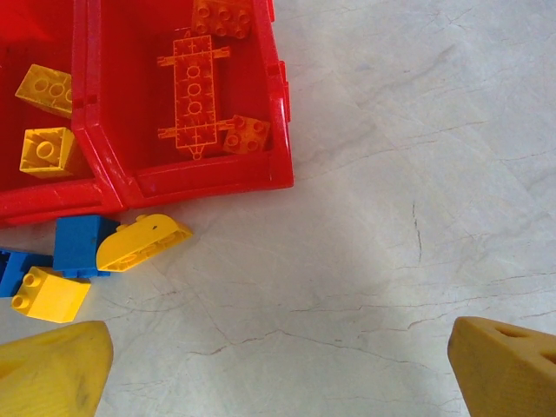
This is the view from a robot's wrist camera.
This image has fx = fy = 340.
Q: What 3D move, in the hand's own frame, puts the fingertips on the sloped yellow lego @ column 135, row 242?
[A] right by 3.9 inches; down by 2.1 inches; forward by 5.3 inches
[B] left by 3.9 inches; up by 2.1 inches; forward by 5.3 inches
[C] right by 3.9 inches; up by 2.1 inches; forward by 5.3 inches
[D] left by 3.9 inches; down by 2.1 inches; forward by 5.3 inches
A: [D] left by 3.9 inches; down by 2.1 inches; forward by 5.3 inches
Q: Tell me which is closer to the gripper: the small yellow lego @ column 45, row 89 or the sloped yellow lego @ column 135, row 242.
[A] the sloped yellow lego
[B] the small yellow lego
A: [A] the sloped yellow lego
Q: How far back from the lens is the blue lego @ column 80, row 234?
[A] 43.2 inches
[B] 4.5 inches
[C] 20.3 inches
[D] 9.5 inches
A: [D] 9.5 inches
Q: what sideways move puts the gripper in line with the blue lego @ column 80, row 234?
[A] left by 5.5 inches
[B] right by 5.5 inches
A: [A] left by 5.5 inches
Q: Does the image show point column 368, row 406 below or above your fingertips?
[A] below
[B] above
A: [A] below
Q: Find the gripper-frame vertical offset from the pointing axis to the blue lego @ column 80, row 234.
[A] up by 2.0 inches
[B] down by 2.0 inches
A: [B] down by 2.0 inches
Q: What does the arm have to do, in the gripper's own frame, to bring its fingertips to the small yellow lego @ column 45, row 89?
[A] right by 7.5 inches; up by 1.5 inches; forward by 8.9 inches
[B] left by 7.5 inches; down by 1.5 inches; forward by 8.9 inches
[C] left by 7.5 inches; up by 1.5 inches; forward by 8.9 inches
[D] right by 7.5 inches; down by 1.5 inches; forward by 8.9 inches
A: [C] left by 7.5 inches; up by 1.5 inches; forward by 8.9 inches
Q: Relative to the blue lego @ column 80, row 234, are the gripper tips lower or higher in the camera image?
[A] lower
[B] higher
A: [A] lower
